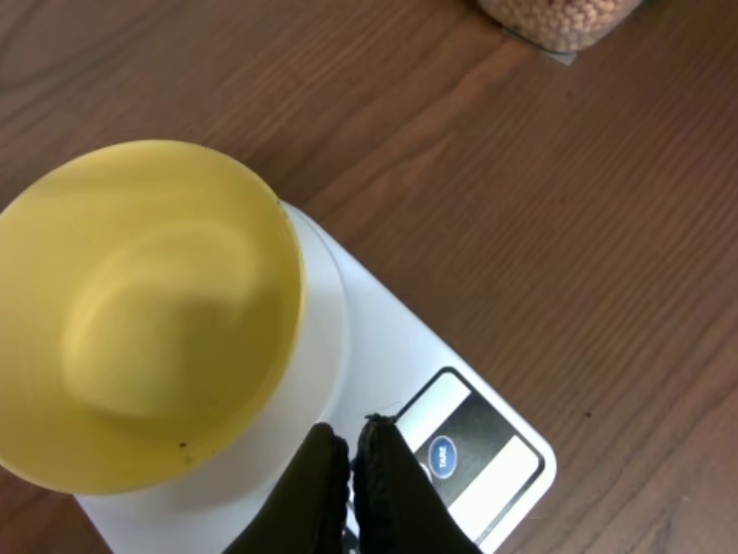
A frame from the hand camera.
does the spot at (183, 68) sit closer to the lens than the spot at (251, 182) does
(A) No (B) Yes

(A)

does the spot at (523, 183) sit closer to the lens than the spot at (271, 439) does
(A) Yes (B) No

(B)

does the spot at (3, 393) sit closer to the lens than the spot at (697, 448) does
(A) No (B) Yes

(B)

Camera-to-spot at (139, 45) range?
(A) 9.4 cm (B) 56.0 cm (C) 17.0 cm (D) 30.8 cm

(D)

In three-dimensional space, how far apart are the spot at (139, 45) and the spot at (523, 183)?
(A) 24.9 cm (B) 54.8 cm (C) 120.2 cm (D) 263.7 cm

(A)

